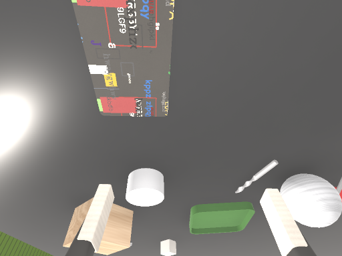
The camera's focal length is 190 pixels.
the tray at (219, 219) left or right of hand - Right.
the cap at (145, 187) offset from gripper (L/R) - Left: 1.5 inches.
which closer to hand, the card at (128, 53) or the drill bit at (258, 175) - The card.
